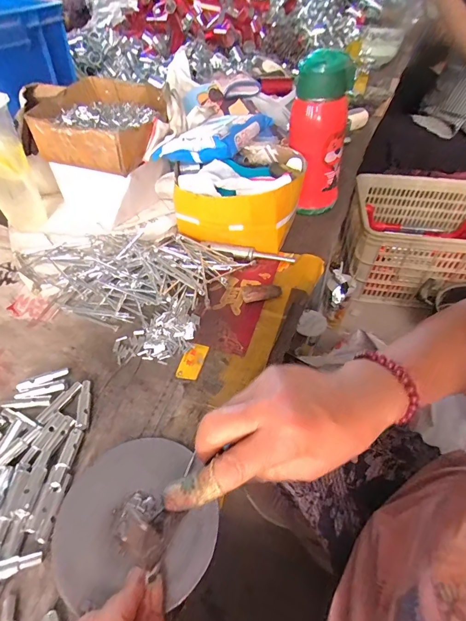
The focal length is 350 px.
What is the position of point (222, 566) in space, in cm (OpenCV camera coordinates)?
(-2.2, 52.8, 72.4)

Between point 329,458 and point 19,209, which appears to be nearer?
point 329,458

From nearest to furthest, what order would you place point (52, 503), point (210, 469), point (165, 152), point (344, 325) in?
1. point (210, 469)
2. point (52, 503)
3. point (165, 152)
4. point (344, 325)

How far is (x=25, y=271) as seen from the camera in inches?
19.56

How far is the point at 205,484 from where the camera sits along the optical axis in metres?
0.222

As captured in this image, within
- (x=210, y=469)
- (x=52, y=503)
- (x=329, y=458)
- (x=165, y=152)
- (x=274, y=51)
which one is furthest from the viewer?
(x=274, y=51)

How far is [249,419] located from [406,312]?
3.648 ft

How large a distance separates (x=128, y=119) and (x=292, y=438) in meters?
0.562

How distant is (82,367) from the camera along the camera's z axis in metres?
0.389

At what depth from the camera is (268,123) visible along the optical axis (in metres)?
0.561

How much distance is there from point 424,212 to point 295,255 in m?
1.052

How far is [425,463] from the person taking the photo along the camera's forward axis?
45.6 centimetres

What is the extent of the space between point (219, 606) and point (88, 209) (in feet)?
2.579

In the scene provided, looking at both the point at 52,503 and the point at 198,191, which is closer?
the point at 52,503

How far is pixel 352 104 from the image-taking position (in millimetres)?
831

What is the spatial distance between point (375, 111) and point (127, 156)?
66.5cm

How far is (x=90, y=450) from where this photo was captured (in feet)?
1.056

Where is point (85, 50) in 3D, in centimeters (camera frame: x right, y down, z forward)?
(-35.5, -62.6, 84.3)

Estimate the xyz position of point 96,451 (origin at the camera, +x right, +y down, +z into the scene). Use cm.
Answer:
(-12.5, 12.9, 32.1)

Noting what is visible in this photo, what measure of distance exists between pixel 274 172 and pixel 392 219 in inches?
40.67

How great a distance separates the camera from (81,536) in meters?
0.275

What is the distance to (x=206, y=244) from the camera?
49.8cm

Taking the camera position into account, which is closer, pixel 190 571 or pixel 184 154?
pixel 190 571
